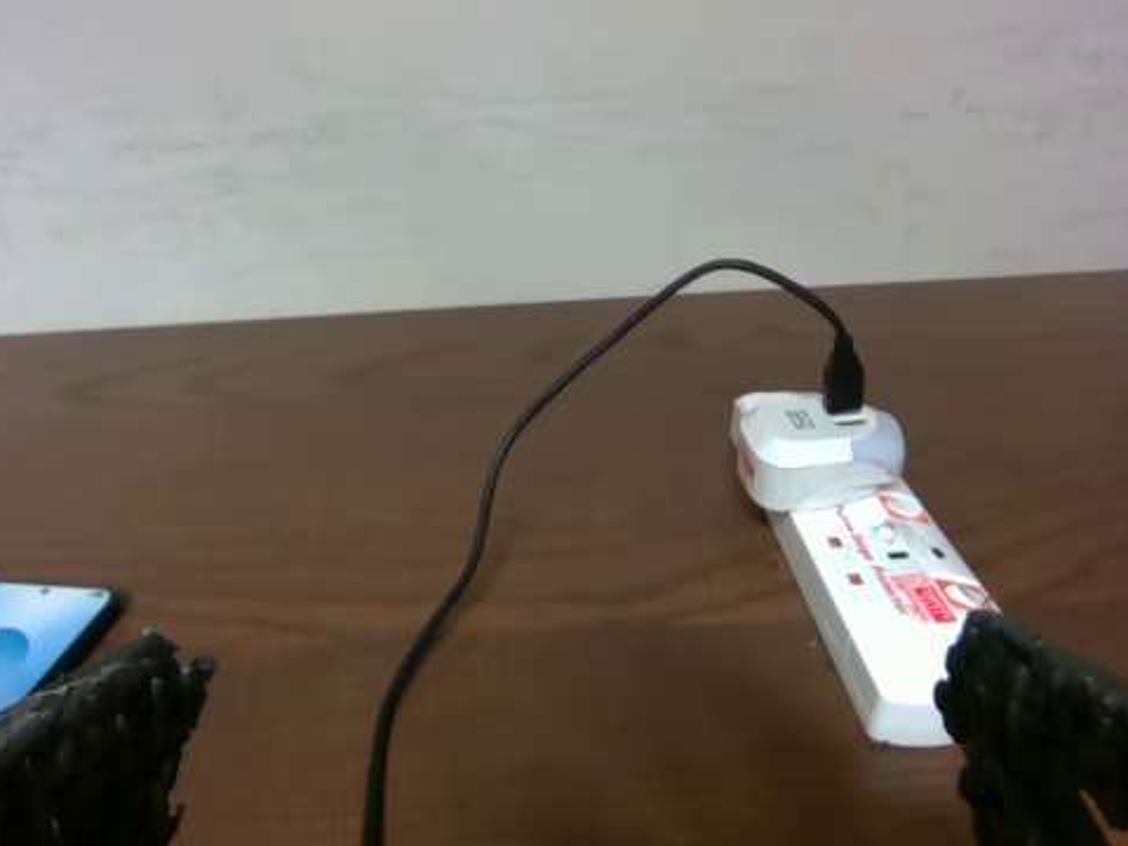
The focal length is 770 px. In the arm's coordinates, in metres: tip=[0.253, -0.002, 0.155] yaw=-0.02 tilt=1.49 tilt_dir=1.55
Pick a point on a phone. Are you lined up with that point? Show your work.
Phone: pixel (22, 630)
Where the gripper would land if lowered vertically: below the picture
Gap right in the picture ≈ -0.237 m
Gap up in the picture ≈ 0.173 m
Picture right, in the arm's axes = (cos(yaw), sin(yaw)) = (cos(-0.02), sin(-0.02)) = (1.000, -0.020)
Picture up, in the arm's axes = (-sin(yaw), cos(yaw)) = (0.020, 1.000)
Move = gap right * picture right + gap up * picture up = -0.237 * (1.000, -0.020) + 0.173 * (0.020, 1.000) = (-0.234, 0.178) m
New position = tip + move = (0.253, -0.002) + (-0.234, 0.178) = (0.019, 0.176) m
Length of the move = sqrt((-0.234)^2 + 0.178^2) = 0.294 m
Lined up (within 0.02 m)? 0.294 >= 0.02, so no
